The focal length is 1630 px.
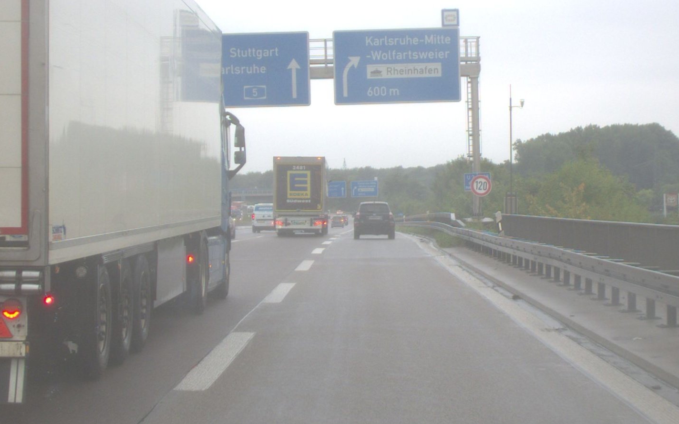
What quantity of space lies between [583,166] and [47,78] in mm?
48959

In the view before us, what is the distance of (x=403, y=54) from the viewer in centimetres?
7755

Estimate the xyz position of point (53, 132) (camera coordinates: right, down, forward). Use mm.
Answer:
(-1725, -477, 9840)

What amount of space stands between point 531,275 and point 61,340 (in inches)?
862

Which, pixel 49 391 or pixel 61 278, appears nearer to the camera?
pixel 49 391

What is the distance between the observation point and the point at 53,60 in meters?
9.85

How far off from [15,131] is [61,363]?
1.42 meters

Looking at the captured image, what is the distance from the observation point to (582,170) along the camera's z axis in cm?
5763

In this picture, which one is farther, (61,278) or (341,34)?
(341,34)

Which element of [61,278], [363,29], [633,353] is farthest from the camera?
[363,29]

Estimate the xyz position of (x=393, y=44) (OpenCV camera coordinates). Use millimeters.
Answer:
(2556, -7889, 77557)

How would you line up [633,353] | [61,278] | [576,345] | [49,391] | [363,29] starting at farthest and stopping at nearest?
[363,29] → [576,345] → [633,353] → [61,278] → [49,391]

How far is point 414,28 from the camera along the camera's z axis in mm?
77505

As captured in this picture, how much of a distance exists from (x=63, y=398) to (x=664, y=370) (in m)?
6.07

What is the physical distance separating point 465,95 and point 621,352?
202 ft

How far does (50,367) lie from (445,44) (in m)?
68.6

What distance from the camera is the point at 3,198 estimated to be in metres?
9.82

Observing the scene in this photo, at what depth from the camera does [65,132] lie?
32.3 feet

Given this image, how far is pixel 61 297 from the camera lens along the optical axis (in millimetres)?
9897

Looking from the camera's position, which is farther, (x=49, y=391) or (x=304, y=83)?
(x=304, y=83)

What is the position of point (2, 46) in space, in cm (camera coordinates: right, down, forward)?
(-201, -98, 975)

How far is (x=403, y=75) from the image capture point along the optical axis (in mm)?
77585

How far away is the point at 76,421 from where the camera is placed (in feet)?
32.2
